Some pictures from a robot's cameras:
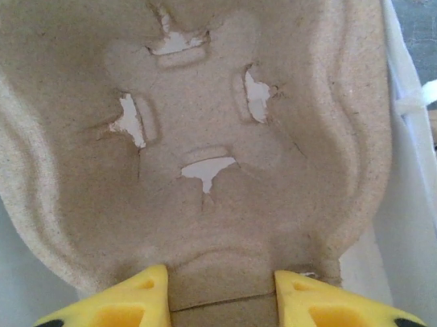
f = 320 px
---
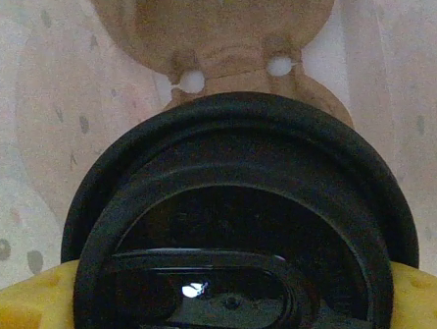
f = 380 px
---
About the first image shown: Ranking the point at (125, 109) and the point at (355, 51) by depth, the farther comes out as the point at (125, 109).
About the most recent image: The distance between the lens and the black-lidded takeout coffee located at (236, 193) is 78 mm.
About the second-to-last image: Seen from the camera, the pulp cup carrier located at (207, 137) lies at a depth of 120 mm.
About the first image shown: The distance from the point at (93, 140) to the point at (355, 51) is 81 mm.
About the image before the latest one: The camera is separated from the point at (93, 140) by 101 mm.
